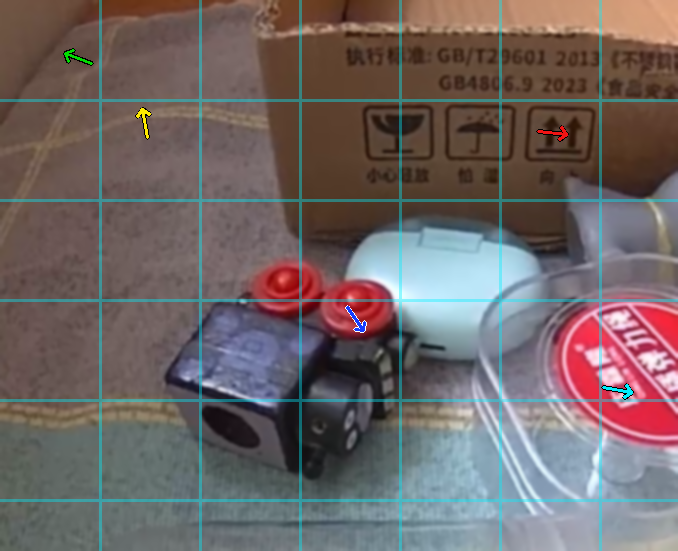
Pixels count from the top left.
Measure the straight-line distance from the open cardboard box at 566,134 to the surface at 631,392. 9.4 cm
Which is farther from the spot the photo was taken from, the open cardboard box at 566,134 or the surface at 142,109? The surface at 142,109
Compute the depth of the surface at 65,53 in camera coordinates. 41.1 cm
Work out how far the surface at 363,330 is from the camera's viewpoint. 19.6 cm
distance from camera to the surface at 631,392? 15.8 cm
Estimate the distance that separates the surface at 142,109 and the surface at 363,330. 19.3 cm
